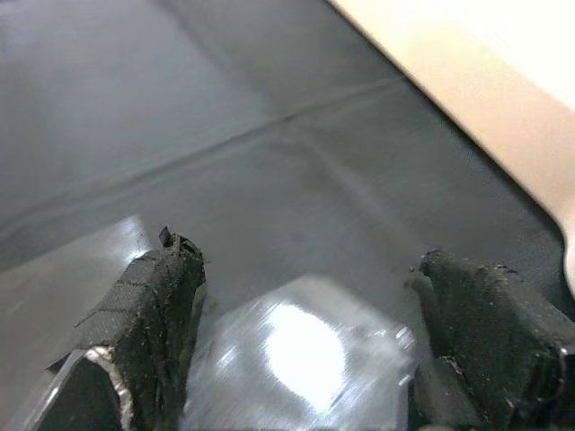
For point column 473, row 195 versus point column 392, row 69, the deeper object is point column 392, row 69.
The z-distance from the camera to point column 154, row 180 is 6.4 inches.
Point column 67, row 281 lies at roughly 5.0 inches from the camera.
